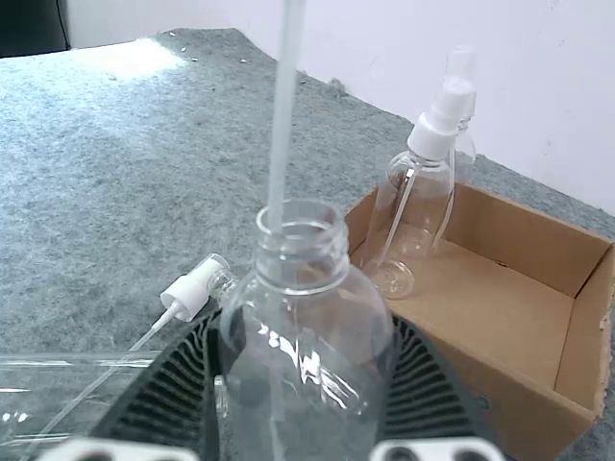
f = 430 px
How do the spot at (45, 331) and the spot at (33, 24) compare, which is closer to the camera?
[A] the spot at (45, 331) [B] the spot at (33, 24)
[A] the spot at (45, 331)
What is the distance between the camera and the cardboard box located at (500, 289)?
[A] 180 mm [B] 304 mm
[B] 304 mm
what is distance of the spot at (520, 238) to the camera
[A] 308 mm [B] 452 mm
[A] 308 mm
